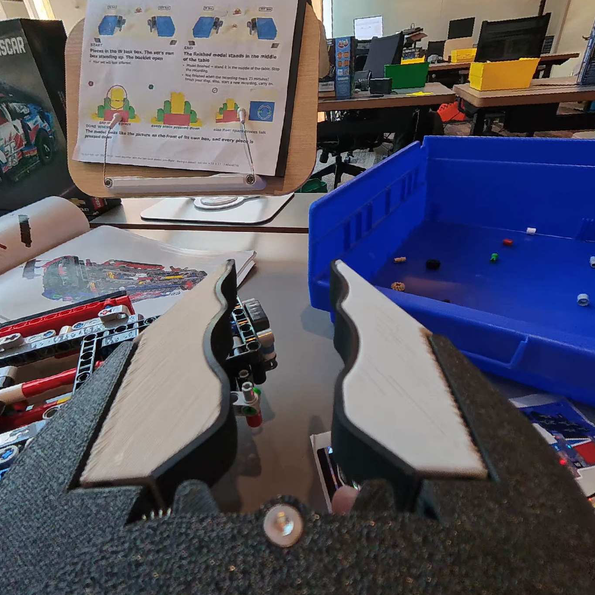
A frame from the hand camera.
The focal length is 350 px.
Quick sanity check: the paper stand near (301, 89) more than 30 cm out from the camera?
Answer:
Yes
Depth to the blue bin near (502, 343), please. Use centimeters. Roughly is fine. Answer in a sentence.
Answer:
Relative to the camera, the blue bin near (502, 343) sits at a depth of 21 cm.
Report the point-to-point distance between the point at (226, 449) and the paper stand near (301, 89). Use centimeters. Roughly is fine. Reply in plain English.
Answer:
Straight-line distance, the point at (226, 449) to the paper stand near (301, 89): 46 cm.
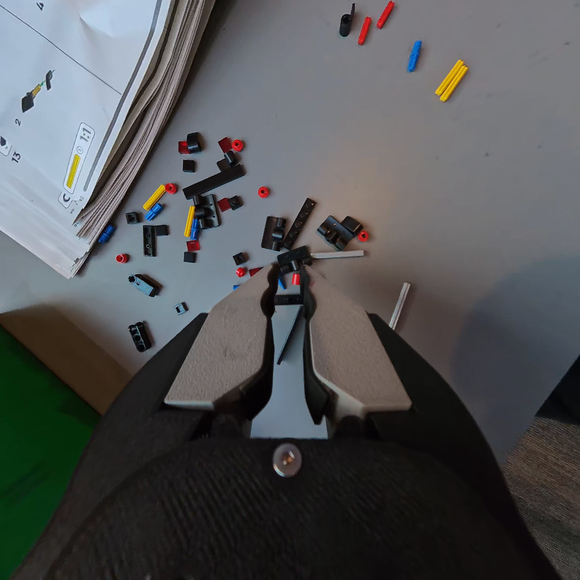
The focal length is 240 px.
Quick sanity check: the grey table near (407, 188) more than 30 cm out from the camera?
Answer:
No
Depth to the point at (334, 20), please. Use centimeters. Roughly is fine. Answer in a sentence.
Answer:
Relative to the camera, the point at (334, 20) sits at a depth of 17 cm.
Report the point-to-point distance between the open instruction booklet near (62, 110) and the grey table near (407, 188). Use centimeters. Roughly is fine. Reply in plain English.
Answer:
Straight-line distance, the open instruction booklet near (62, 110) to the grey table near (407, 188): 24 cm.
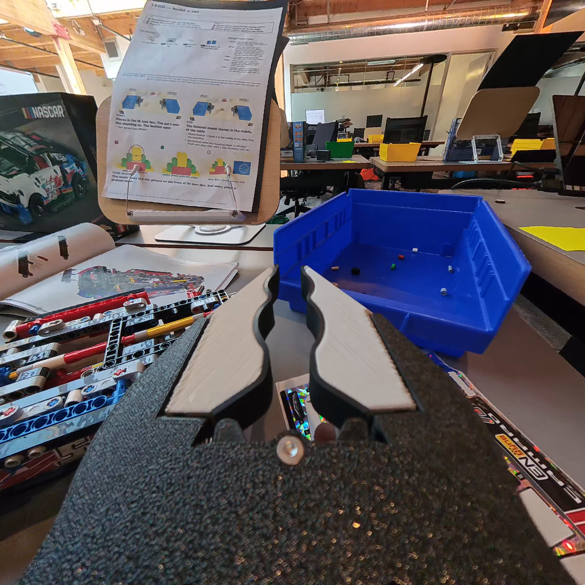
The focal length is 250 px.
Quick sanity check: the blue bin near (494, 303) more than 10 cm out from the camera?
Answer:
Yes
Depth to the point at (29, 137), please. Use centimeters. Roughly is fine. Answer in a sentence.
Answer:
Relative to the camera, the point at (29, 137) sits at a depth of 48 cm.
Report the point-to-point distance between the point at (344, 268) and the blue bin near (494, 303). Use centimeters. Roughly is fine. Reply in plain English.
Answer:
Straight-line distance, the point at (344, 268) to the blue bin near (494, 303): 22 cm.
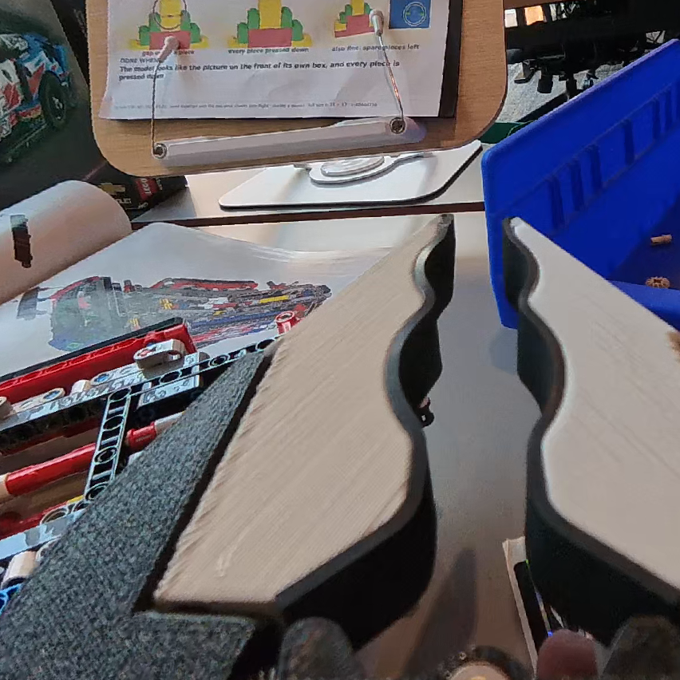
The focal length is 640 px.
Quick sanity check: the point at (591, 37) more than 90 cm out from the camera?
Answer:
Yes
Depth to the point at (524, 395), please. Use centimeters. Roughly is fine. Answer in a sentence.
Answer:
Relative to the camera, the point at (524, 395) sits at a depth of 28 cm.
Report the point-to-point distance between the point at (591, 37) and the point at (196, 164). Use centimeters. Roughly is fine. Reply in plain English.
Answer:
Straight-line distance, the point at (591, 37) to the point at (196, 164): 149 cm.
